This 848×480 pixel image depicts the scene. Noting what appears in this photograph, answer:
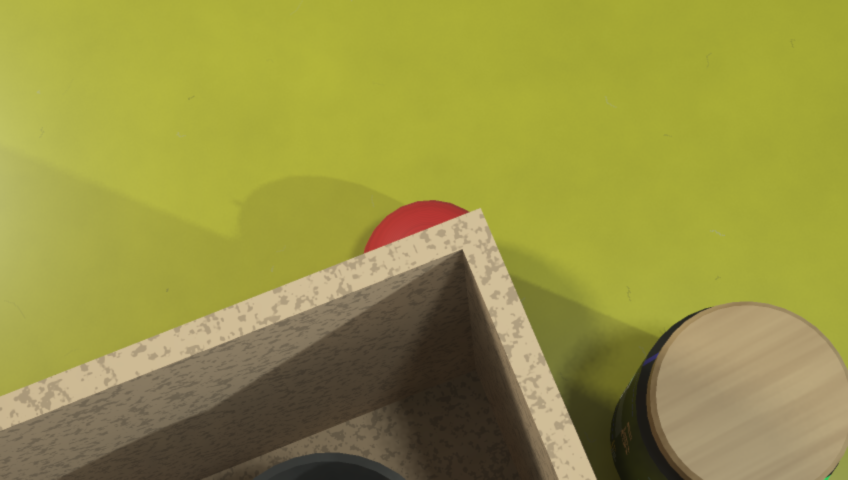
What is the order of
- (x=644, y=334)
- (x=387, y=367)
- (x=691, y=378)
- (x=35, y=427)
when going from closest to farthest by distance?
(x=35, y=427)
(x=691, y=378)
(x=387, y=367)
(x=644, y=334)

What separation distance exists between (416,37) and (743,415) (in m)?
0.289

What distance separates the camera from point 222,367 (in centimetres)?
39.1

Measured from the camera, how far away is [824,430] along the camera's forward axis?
428 mm

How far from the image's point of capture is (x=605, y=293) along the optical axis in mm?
586

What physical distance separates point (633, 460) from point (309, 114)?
0.251 metres

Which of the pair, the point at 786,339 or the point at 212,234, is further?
the point at 212,234

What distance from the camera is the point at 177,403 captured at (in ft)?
1.356

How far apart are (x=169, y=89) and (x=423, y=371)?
0.718 ft

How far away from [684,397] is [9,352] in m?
0.344

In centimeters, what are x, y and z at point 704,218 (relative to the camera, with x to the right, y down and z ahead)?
(14.0, -1.1, 59.4)

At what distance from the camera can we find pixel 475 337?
47.8 centimetres

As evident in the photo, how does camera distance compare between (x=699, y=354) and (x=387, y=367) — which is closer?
(x=699, y=354)

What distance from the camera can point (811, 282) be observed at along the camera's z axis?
0.581 metres

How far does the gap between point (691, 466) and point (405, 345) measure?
0.386 ft

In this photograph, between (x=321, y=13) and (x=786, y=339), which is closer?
(x=786, y=339)

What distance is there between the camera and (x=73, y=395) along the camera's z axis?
1.191ft

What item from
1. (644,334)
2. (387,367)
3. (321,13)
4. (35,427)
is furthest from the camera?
(321,13)

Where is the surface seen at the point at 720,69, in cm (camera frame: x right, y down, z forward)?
(15.4, -8.8, 61.5)

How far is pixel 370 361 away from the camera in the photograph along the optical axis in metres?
0.469

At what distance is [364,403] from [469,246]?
7.78 inches

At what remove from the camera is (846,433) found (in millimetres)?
427

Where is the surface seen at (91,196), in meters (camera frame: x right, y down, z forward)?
(-0.173, -0.023, 0.617)
